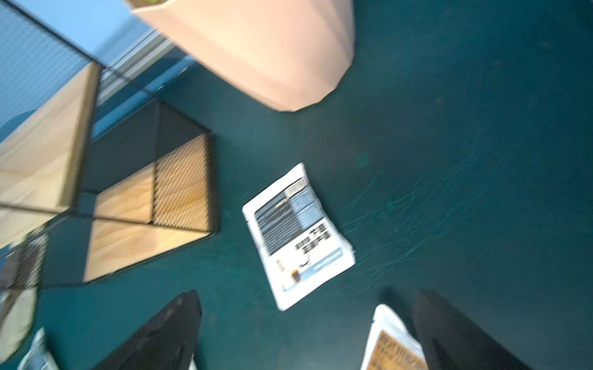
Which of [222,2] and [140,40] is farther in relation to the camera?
[140,40]

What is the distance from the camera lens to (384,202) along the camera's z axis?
238mm

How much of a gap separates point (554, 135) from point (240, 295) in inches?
13.58

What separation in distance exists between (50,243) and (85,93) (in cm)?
50.2

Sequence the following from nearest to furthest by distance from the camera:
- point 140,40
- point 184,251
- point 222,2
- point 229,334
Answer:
point 222,2 < point 229,334 < point 184,251 < point 140,40

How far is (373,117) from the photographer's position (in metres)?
0.266

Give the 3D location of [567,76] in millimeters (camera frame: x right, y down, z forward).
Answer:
(241, -90, 195)

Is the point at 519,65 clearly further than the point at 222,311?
No

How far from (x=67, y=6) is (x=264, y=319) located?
1.719 ft

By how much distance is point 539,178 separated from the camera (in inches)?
7.38

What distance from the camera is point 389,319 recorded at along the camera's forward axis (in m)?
0.203

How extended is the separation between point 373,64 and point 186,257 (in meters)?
0.354

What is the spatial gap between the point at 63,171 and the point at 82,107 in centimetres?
6.4

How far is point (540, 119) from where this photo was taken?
196 mm

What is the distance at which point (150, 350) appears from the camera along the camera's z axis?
0.071 m

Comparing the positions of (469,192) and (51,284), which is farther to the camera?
(51,284)

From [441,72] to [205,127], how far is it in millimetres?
347

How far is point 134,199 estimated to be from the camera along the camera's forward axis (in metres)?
0.409

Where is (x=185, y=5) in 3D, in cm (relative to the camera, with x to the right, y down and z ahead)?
(-7.5, -11.3, 15.3)

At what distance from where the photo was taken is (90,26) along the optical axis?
0.389 m

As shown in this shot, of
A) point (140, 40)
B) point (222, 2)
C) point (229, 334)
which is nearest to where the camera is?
point (222, 2)

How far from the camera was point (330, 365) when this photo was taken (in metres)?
0.223

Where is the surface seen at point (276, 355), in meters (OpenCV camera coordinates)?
(-0.021, 0.167, 0.248)
